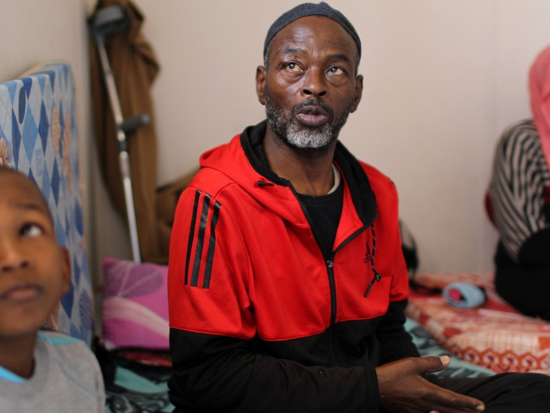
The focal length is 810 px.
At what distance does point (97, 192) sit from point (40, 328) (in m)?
2.16

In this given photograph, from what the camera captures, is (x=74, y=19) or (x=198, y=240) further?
(x=74, y=19)

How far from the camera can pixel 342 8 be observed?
3.48 meters

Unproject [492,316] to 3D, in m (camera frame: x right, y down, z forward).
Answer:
(0.80, 0.40, 2.97)

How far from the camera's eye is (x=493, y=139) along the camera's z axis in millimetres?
3635

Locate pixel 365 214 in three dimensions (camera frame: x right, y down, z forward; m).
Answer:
(0.20, 0.02, 1.80)

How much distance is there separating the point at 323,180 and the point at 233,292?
1.22 ft

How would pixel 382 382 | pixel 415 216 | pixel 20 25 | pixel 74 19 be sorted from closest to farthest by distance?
pixel 382 382, pixel 20 25, pixel 74 19, pixel 415 216

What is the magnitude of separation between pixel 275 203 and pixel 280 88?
269mm

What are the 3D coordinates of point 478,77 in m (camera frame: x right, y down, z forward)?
(0.90, -0.57, 3.59)

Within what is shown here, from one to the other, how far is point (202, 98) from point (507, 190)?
132cm

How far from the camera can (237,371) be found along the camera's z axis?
5.02 ft

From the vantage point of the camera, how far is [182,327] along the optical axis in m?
1.57

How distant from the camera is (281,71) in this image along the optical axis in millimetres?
1776

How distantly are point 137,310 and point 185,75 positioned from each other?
1.27 meters

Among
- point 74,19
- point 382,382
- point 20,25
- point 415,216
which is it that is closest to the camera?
point 382,382

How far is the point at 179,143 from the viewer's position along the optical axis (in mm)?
3497

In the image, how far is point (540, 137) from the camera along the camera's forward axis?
318 cm

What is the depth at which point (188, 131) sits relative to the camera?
349 centimetres

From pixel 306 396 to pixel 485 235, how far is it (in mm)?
2394

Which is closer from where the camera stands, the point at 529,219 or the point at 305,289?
the point at 305,289

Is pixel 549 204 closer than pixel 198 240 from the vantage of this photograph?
No

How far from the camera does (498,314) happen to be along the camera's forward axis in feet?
9.86
